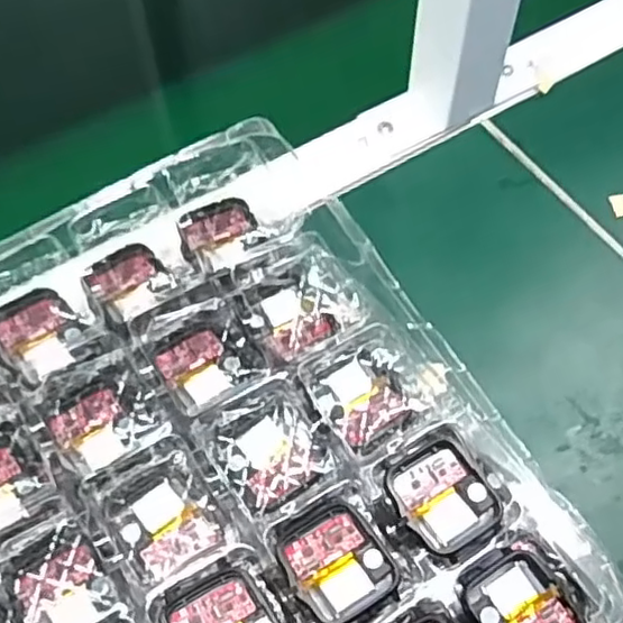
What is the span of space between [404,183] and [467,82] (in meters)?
0.065

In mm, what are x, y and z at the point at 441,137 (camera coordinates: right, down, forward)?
(83, -100, 458)

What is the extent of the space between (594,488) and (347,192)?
229 millimetres

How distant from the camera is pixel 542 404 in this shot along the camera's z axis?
1.120 feet

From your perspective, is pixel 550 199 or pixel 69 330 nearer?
pixel 69 330

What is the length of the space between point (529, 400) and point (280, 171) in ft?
0.694

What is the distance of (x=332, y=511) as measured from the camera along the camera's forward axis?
26.0 centimetres

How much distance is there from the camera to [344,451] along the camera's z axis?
10.97 inches

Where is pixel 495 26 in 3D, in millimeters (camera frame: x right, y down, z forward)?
(104, -149, 421)

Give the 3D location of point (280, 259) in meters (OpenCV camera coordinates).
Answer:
(-0.013, -0.019, 0.327)

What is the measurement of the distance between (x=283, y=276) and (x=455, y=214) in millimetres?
139

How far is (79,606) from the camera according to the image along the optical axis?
0.244 meters

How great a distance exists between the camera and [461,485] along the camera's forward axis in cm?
26.4

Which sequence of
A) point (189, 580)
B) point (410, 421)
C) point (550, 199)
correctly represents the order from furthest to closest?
point (550, 199), point (410, 421), point (189, 580)

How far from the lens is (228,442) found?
0.924 ft

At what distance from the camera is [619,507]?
310 mm

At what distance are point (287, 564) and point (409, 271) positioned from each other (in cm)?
20.0

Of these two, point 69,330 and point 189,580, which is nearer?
point 189,580

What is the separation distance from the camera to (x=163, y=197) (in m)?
0.337

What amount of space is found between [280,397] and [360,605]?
0.096 meters

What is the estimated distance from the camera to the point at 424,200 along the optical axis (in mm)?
427

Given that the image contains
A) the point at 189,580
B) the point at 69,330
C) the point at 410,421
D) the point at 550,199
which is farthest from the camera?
the point at 550,199
